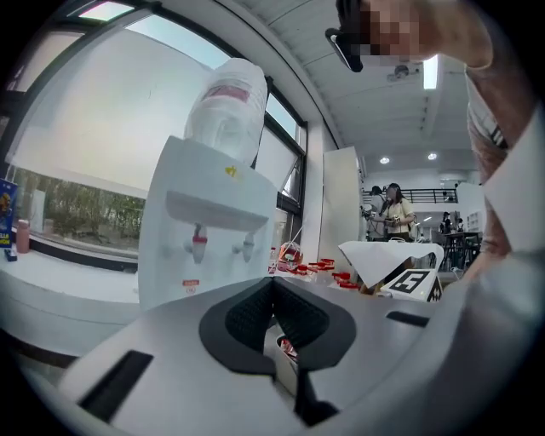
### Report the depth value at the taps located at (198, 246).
Around 19.2 cm.

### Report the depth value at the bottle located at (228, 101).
Around 28.1 cm.

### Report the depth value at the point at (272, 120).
Around 121.7 cm.

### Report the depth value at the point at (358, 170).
Around 132.6 cm.

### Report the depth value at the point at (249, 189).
Around 28.9 cm.

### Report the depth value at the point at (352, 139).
Around 240.4 cm.

